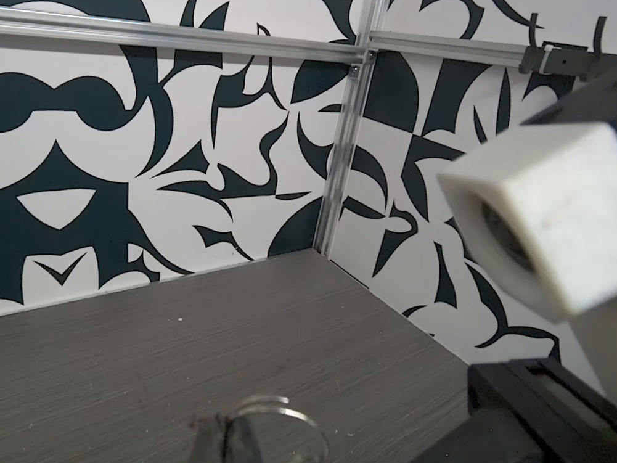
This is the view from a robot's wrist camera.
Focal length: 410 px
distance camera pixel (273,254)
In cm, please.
96.5
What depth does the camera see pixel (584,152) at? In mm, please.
83
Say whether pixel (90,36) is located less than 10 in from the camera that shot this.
no
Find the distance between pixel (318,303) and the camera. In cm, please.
81.0
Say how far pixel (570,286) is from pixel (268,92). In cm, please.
75.4
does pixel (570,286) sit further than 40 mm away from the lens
yes
